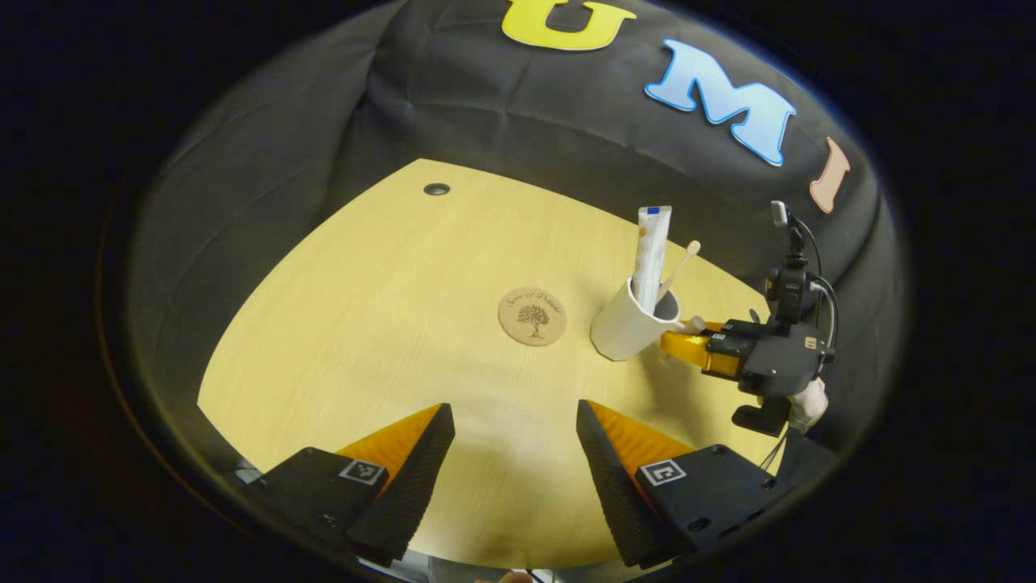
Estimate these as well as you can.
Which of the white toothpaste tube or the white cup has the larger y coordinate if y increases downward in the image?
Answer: the white cup
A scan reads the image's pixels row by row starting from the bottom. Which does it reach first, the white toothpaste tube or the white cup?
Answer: the white cup
